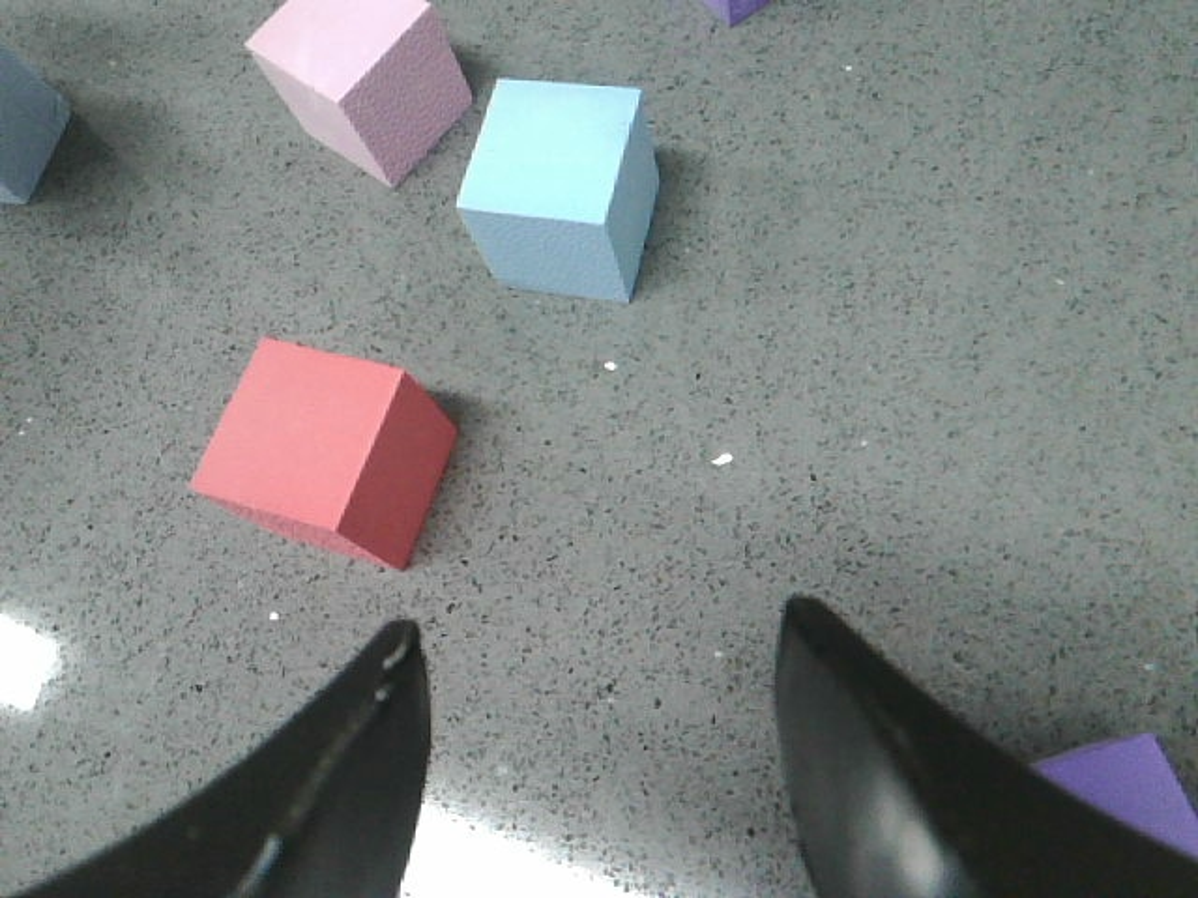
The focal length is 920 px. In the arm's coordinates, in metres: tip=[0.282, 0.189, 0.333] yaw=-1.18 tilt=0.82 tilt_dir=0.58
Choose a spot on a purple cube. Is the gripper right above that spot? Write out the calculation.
Purple cube: pixel (1125, 777)
Spot straight below the gripper: (750, 796)
Gap right in the picture ~ 0.100 m
Gap up in the picture ~ -0.002 m
Picture right, in the arm's axes = (cos(yaw), sin(yaw)) = (cos(-1.18), sin(-1.18)) = (0.381, -0.925)
Picture up, in the arm's axes = (-sin(yaw), cos(yaw)) = (0.925, 0.381)
Move = gap right * picture right + gap up * picture up = 0.100 * (0.381, -0.925) + (-0.002) * (0.925, 0.381) = (0.036, -0.093) m
Target = tip + move = (0.282, 0.189) + (0.036, -0.093) = (0.318, 0.096) m
Length of the move = sqrt(0.036**2 + (-0.093)**2) = 0.100 m
Lined up (within 0.02 m)? 0.100 >= 0.02, so no
